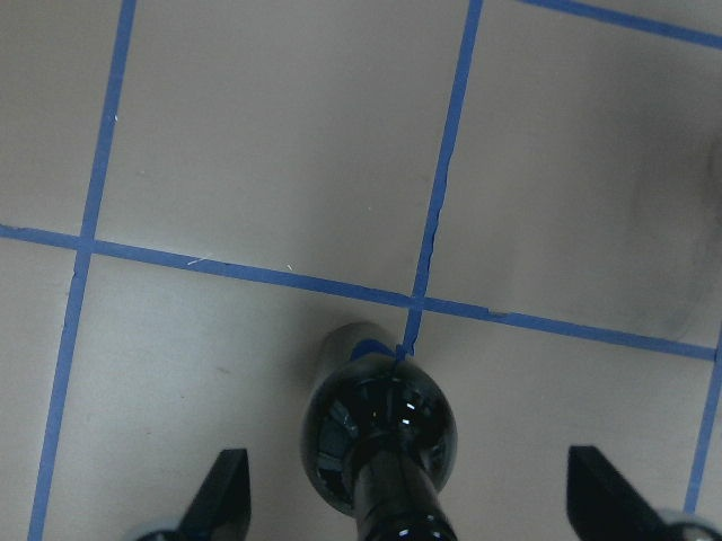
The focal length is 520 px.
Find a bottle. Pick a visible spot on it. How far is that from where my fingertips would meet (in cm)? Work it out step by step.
Where the fingertips would meet: at (404, 459), depth ~ 16.0 cm
Bottle: at (379, 427), depth ~ 21.5 cm
Ahead = object depth - fingertip depth = 21.5 - 16.0 = 5.5 cm
Right of the fingertips ~ -0.6 cm
Down from the fingertips ~ 0.7 cm
Total distance = sqrt(ahead**2 + right**2 + down**2) = sqrt(5.5**2 + (-0.6)**2 + 0.7**2) = 5.6 cm
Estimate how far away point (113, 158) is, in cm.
37.2
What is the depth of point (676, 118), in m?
0.399
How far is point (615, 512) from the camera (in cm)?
11.8
